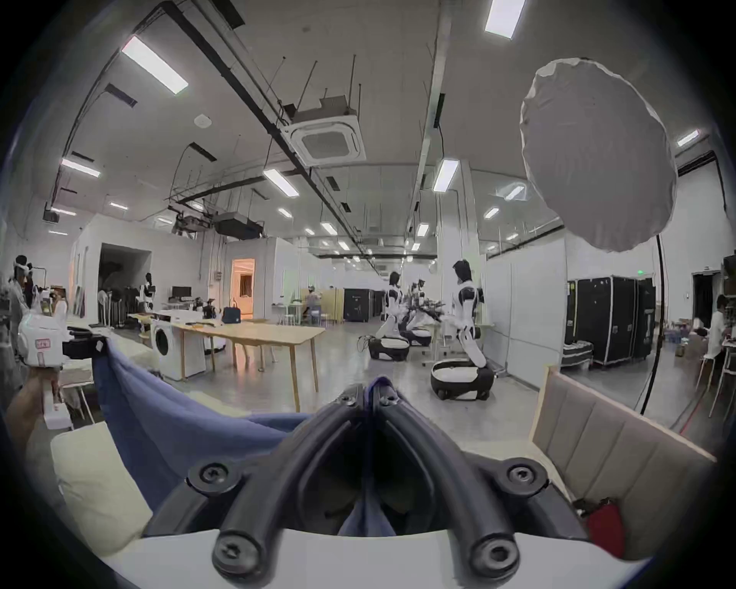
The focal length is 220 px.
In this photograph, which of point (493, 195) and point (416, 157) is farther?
point (493, 195)

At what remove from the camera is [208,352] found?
10.112 feet

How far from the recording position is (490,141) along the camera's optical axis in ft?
13.442

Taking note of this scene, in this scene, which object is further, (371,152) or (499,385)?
(371,152)

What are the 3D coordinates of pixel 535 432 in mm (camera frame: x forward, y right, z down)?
(682, 783, 643)

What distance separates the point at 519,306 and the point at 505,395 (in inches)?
46.74

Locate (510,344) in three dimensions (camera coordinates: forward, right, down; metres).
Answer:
(2.611, 2.006, 0.695)

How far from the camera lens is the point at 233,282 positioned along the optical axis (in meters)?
7.081

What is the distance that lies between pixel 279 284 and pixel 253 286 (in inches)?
37.42

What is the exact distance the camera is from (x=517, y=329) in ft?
8.112

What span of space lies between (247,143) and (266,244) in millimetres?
3407

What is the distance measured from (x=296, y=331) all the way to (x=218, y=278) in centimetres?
668.0

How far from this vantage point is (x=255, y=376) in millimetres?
2594

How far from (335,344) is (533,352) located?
398.4cm

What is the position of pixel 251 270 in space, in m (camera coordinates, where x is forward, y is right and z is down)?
(7.076, -4.172, -0.874)

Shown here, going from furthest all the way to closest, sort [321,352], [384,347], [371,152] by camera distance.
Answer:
[371,152] → [321,352] → [384,347]

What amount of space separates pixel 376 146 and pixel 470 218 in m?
3.238

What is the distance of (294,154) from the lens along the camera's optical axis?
3.445 m

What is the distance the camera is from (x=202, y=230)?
6.146 meters

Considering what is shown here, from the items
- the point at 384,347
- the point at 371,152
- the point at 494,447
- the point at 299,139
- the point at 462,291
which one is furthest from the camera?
the point at 371,152

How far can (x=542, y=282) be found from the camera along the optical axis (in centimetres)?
202.9

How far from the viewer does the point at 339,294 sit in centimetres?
799.8
